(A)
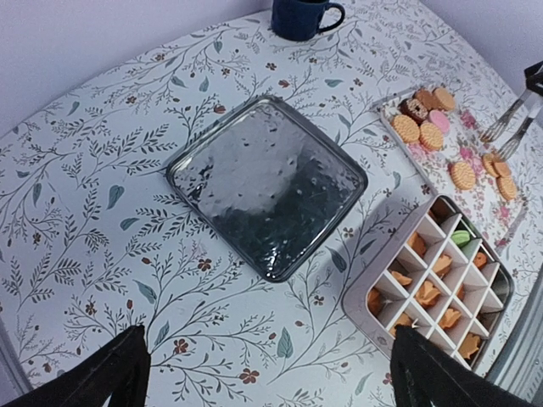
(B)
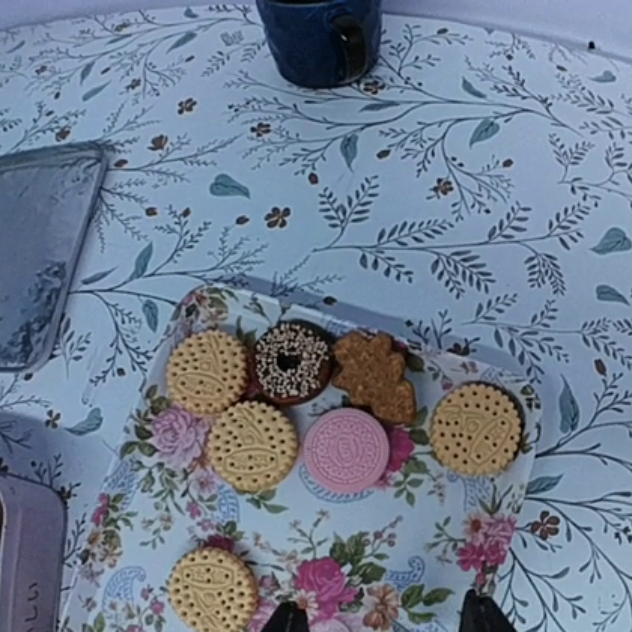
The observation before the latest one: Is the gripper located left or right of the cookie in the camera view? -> Left.
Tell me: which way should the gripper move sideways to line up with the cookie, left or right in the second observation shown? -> Left.
